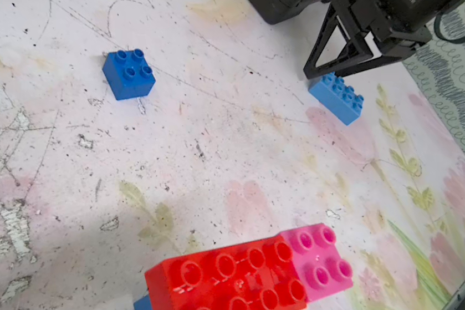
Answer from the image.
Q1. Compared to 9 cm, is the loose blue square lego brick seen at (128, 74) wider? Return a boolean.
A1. False

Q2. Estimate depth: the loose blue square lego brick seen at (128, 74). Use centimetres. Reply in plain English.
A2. The z-distance from the camera to the loose blue square lego brick seen at (128, 74) is 30.2 cm.

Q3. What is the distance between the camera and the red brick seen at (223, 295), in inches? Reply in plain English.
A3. In this image, the depth of the red brick seen at (223, 295) is roughly 5.8 in.

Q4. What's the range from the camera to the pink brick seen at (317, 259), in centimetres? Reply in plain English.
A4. The distance from the camera to the pink brick seen at (317, 259) is 17.5 cm.

